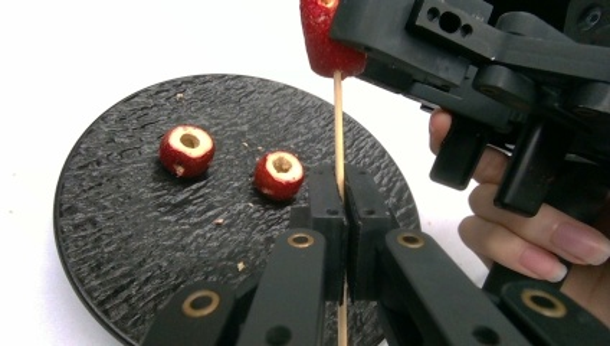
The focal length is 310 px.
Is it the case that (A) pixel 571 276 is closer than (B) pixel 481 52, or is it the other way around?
(B) pixel 481 52

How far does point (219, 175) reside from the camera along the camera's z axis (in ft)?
0.645

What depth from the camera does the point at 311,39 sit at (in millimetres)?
85

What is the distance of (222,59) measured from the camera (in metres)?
0.290

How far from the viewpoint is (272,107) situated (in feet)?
0.802

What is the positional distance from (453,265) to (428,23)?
58mm

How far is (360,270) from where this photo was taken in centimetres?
7.6

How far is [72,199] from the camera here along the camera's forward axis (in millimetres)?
145

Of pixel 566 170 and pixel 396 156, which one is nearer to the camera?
pixel 566 170

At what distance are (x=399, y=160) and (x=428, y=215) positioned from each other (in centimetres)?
5.7

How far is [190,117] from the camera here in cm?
21.1

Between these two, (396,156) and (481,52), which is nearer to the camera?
(481,52)

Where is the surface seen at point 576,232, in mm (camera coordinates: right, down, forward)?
(116, 26, 133)

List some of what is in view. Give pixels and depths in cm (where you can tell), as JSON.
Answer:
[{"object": "bamboo skewer", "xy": [338, 123]}, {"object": "round black plate", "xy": [130, 238], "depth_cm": 14.9}]

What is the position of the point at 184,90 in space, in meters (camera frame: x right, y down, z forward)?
(-0.085, -0.058, 0.219)

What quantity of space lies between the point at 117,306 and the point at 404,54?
14.0cm

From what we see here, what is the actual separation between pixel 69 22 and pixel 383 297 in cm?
31.8

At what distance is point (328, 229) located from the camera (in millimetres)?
77
